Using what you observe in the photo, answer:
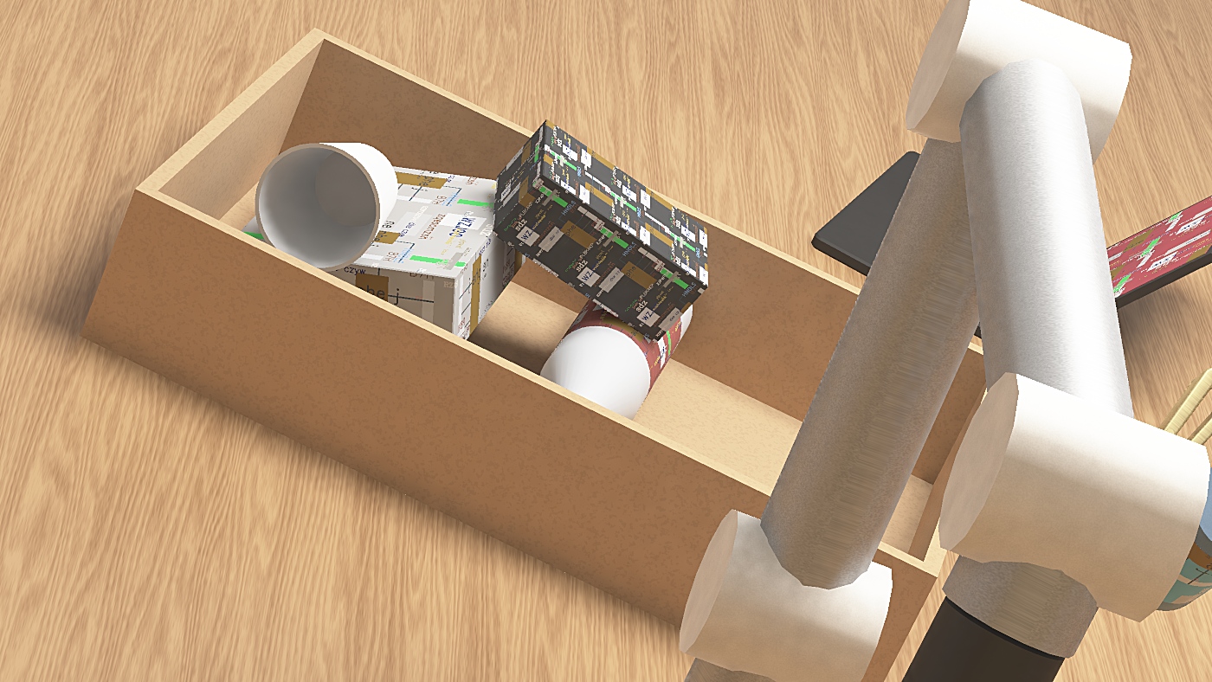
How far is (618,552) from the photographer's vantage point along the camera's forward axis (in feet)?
7.91

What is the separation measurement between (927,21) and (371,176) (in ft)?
4.60

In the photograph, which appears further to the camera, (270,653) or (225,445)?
(225,445)

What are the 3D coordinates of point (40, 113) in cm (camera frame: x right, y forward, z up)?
(-43.5, 272.5, 17.5)

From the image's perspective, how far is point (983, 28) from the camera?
2031 millimetres

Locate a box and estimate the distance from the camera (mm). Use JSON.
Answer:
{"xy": [601, 231], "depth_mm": 2569}

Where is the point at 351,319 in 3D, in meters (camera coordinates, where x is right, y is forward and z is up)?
(-0.172, 2.396, 0.014)

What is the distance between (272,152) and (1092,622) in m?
0.73

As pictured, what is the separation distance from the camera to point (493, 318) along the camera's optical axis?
2.72 m

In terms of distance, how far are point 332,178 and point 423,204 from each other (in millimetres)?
92

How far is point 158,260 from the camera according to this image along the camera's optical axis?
241.4 cm

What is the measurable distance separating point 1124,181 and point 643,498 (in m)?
1.29

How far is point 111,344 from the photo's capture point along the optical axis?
8.023ft

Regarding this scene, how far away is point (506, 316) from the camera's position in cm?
272.9

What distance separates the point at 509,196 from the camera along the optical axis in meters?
2.59

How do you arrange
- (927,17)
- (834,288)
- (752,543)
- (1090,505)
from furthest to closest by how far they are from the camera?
(927,17) → (834,288) → (752,543) → (1090,505)

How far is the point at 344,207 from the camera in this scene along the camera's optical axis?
255.2cm

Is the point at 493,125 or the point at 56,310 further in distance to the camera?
the point at 493,125
